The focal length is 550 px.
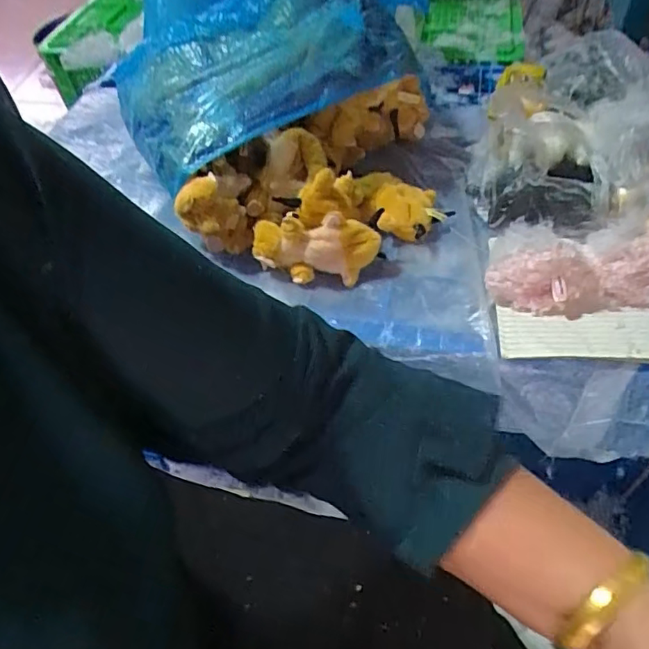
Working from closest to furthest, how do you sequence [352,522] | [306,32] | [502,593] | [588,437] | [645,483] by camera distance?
[502,593]
[352,522]
[588,437]
[306,32]
[645,483]

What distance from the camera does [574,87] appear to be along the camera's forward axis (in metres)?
0.802

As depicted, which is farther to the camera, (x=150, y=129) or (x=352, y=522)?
(x=150, y=129)

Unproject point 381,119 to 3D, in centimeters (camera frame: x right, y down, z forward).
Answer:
(7.8, -28.3, 76.4)

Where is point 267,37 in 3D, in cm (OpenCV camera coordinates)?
(-6.9, -34.9, 67.1)

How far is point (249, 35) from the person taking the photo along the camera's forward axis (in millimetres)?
682

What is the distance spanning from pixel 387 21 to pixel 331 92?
0.103m

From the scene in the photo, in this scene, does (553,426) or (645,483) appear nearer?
(553,426)

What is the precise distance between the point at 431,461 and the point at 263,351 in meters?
0.106

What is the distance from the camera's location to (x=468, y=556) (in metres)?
0.281

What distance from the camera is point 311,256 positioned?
2.168 feet

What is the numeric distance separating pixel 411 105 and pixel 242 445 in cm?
61.3

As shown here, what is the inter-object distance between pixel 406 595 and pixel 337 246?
0.371m

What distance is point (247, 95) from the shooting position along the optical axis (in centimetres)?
67.4

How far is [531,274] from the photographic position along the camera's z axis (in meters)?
0.594

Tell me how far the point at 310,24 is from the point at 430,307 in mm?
374

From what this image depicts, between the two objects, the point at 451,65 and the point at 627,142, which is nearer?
the point at 627,142

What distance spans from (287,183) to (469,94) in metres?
0.412

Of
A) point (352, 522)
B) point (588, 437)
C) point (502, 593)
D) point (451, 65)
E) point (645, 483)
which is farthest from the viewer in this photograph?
point (451, 65)

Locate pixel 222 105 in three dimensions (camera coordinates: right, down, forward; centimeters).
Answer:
(-12.3, -26.5, 66.8)

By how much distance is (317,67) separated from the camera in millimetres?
695

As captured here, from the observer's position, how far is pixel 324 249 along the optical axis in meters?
0.649

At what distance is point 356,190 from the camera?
2.287ft
